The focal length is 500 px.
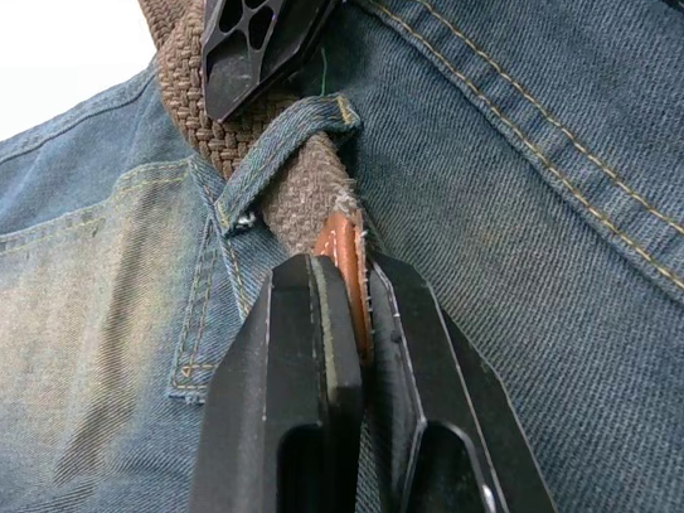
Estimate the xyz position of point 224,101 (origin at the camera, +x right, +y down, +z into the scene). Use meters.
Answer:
(-0.032, -0.042, 0.132)

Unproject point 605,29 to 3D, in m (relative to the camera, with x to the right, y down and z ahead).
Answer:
(0.059, -0.051, 0.111)

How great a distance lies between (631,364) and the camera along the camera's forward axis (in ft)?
0.30

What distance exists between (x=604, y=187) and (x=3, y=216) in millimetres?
262

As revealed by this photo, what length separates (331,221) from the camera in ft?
0.32

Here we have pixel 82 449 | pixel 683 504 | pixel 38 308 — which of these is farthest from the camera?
pixel 38 308

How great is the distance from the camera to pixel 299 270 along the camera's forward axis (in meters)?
0.08

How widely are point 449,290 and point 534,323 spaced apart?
0.73 inches

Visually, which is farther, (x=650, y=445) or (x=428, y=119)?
(x=428, y=119)

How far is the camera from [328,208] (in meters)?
0.10

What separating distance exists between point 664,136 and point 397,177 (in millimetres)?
56

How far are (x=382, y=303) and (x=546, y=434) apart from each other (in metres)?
0.04

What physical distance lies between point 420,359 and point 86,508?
0.13 m

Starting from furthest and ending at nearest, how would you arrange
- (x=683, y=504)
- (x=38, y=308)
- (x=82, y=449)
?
(x=38, y=308), (x=82, y=449), (x=683, y=504)

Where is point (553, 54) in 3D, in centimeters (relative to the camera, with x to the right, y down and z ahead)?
(4.9, -4.7, 11.5)

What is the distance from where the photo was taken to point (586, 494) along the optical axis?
8.5 cm

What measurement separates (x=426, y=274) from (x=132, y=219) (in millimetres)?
118

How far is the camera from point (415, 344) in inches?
2.57

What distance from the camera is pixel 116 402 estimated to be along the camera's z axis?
0.15 m

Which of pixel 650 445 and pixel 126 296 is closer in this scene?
pixel 650 445

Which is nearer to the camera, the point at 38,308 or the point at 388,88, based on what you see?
the point at 388,88

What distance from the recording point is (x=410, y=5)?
0.14 m

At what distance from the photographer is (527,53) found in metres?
0.12
